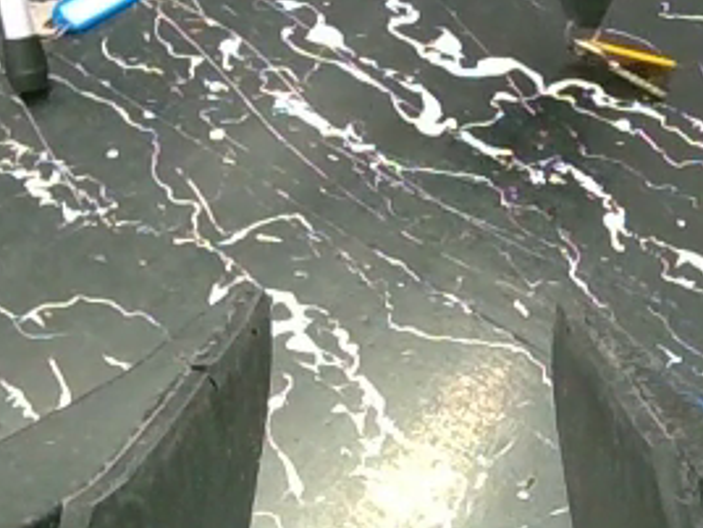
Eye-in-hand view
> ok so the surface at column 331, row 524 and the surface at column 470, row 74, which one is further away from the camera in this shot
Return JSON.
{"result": "surface at column 470, row 74"}
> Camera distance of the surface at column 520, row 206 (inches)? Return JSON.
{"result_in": 18.2}
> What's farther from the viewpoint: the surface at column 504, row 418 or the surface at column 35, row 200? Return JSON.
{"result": "surface at column 35, row 200"}
